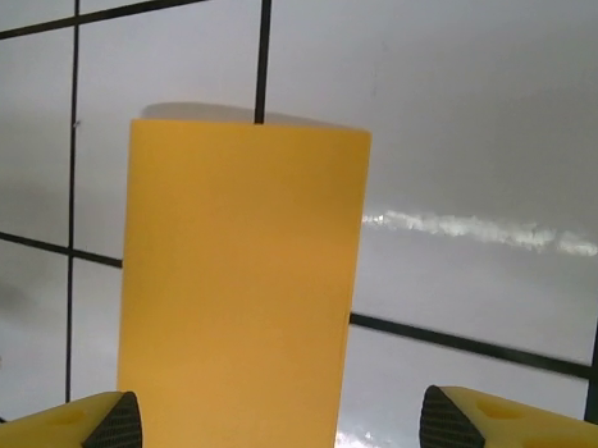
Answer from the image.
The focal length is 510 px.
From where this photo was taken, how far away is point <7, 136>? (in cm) 24.2
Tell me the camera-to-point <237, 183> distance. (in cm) 16.8
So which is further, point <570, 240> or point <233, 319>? point <233, 319>
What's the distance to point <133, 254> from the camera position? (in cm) 19.6
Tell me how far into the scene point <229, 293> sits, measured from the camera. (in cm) 17.2
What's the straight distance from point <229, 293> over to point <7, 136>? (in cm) 15.6
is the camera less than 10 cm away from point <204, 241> No
